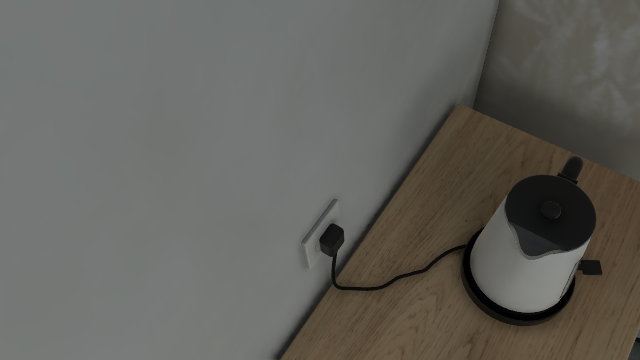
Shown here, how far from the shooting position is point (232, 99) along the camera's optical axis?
460mm

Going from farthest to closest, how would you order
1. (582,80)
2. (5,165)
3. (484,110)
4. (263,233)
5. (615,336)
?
1. (484,110)
2. (582,80)
3. (615,336)
4. (263,233)
5. (5,165)

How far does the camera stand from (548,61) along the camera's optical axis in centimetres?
113.2

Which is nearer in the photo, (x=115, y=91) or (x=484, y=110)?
(x=115, y=91)

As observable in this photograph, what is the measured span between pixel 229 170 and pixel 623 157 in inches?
39.89

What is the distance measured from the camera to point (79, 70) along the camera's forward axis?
316mm

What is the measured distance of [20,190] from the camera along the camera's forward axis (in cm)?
31.9

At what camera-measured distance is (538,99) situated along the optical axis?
1.223m

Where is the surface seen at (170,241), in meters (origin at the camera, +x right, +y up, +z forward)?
(-0.128, -0.053, 0.479)

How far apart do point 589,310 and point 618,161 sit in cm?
46.0

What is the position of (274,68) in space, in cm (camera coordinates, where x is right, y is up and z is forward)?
(-4.0, 9.8, 49.4)

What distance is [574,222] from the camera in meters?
0.743

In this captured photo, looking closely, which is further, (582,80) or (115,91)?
(582,80)

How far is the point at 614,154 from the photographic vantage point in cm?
121.3

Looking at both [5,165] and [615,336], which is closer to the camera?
[5,165]

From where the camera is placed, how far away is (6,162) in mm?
303

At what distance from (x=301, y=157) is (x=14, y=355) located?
1.134ft

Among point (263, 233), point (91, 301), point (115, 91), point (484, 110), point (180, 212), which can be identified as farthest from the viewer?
point (484, 110)

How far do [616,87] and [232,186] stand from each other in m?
0.881

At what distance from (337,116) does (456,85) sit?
525 millimetres

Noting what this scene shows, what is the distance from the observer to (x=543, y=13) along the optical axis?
105.7cm

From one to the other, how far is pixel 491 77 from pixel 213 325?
0.891m

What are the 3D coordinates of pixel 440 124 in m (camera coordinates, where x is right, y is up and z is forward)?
(0.248, 0.114, 1.151)
